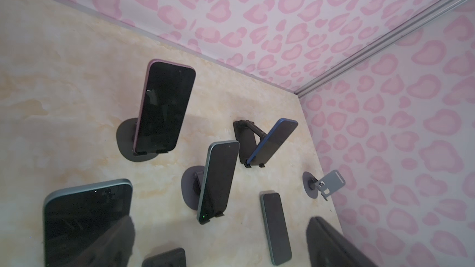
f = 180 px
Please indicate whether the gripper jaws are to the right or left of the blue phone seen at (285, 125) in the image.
left

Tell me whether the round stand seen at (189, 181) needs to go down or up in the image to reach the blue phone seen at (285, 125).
up

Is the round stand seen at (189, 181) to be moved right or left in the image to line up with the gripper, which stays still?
right

